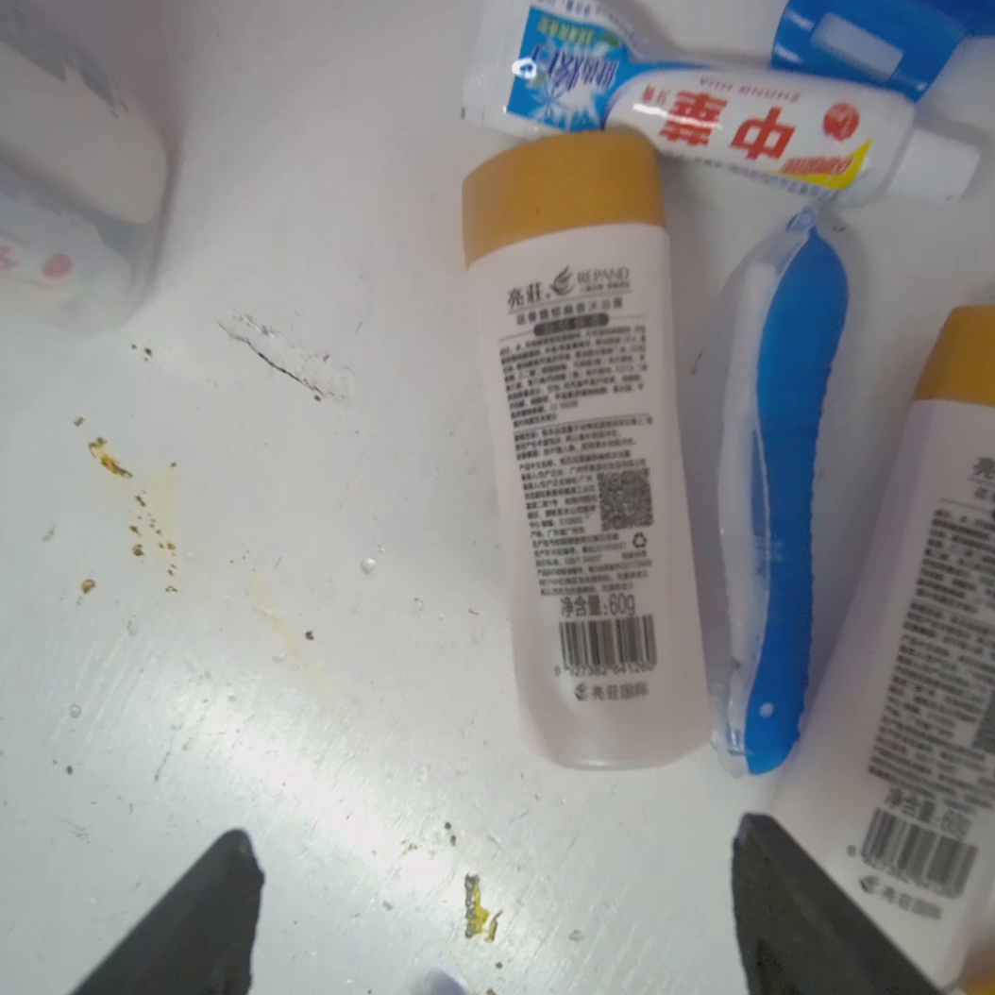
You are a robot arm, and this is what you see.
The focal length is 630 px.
**Question:** Specify the displacement of the fingertips to the white bottle at pixel (568, 252), resolved along the gripper's left-right, up-down and forward-back axes. (in centimeters)
**Answer:** right 2.1 centimeters / up 7.3 centimeters / forward 7.2 centimeters

**Question:** Along the gripper's pointing direction, how far is the fingertip plane from the cap at pixel (568, 181)? (in centimeters)
**Answer:** roughly 7.9 centimeters

**Question:** How big is the sideways gap from the hand to the toothpaste tube at pixel (568, 71), and which way? (in centimeters)
**Answer:** right 2.3 centimeters

**Question:** If I wanted my jaws lined up with the cap at pixel (568, 181), how far would I slide sideways? (in centimeters)
**Answer:** right 2.1 centimeters

**Question:** In the end effector's frame, what's the up/down move from the current aim to the cap at pixel (568, 181)? (in centimeters)
**Answer:** up 8.5 centimeters

**Question:** Should the arm shift up or down, in the image from its camera, to be aimed at the toothpaste tube at pixel (568, 71)?
**Answer:** up

